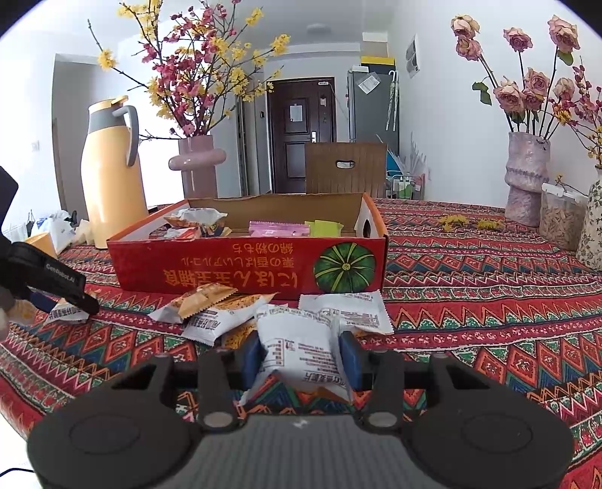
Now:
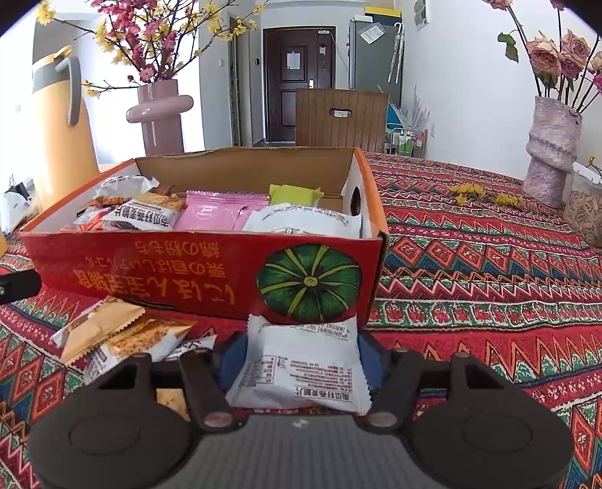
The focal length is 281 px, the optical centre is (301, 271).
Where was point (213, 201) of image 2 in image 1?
[271, 228]
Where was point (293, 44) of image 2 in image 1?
[295, 96]
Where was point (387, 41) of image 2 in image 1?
[383, 90]
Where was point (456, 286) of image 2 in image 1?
[440, 279]
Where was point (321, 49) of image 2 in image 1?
[322, 100]
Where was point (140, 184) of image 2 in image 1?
[212, 214]
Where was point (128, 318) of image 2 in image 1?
[226, 293]
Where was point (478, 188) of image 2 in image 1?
[463, 218]
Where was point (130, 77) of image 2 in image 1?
[172, 130]
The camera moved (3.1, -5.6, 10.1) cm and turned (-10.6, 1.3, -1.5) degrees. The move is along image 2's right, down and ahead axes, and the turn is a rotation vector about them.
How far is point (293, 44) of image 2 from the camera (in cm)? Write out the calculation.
In image 1: (295, 96)
Lens distortion: too large to triangulate
Depth by eye ≈ 342.4 cm
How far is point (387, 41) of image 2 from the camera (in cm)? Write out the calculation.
In image 1: (383, 90)
Lens distortion: too large to triangulate
Depth by eye ≈ 204.8 cm
